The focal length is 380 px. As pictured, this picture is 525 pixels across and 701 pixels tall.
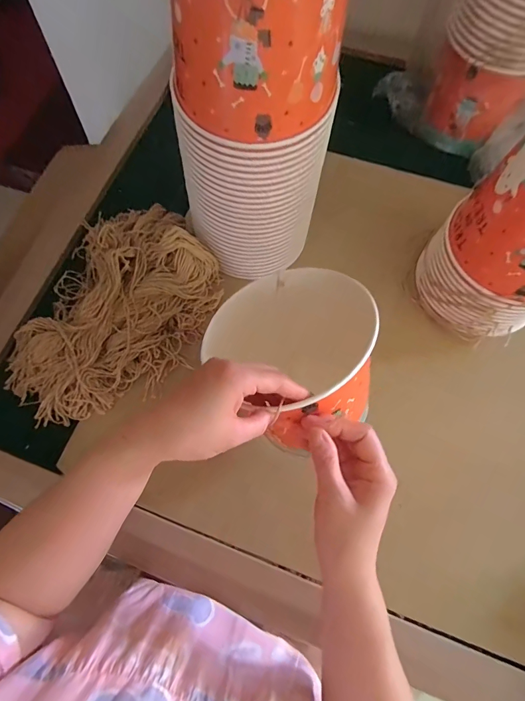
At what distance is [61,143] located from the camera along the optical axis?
1.054m

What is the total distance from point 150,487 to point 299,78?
0.424 metres

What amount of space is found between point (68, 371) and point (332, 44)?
41.4 centimetres

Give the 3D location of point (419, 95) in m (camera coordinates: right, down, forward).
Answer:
(0.241, -0.391, 0.643)

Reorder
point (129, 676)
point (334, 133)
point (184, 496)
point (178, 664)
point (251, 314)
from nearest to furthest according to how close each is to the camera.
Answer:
point (129, 676)
point (178, 664)
point (251, 314)
point (184, 496)
point (334, 133)

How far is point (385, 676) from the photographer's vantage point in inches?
10.63

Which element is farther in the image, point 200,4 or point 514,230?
point 514,230

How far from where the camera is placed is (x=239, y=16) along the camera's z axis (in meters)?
0.279

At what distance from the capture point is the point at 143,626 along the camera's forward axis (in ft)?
1.003

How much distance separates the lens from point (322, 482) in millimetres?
281

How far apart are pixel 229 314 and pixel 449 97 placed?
1.656 feet

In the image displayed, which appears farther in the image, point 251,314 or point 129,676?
point 251,314

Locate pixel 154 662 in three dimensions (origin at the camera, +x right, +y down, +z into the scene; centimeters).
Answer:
(-8.5, 24.5, 27.0)

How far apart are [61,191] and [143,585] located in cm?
59.7

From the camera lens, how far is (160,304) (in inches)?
18.63

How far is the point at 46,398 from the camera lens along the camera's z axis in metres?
0.449

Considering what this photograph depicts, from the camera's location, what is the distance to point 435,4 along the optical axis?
0.578 m

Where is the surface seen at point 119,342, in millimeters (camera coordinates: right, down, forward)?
(-181, -7, 462)

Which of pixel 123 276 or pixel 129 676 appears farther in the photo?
pixel 123 276

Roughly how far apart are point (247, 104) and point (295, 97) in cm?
4.0

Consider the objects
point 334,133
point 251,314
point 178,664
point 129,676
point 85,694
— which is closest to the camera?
point 85,694

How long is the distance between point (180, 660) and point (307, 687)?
123mm

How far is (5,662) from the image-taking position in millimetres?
240
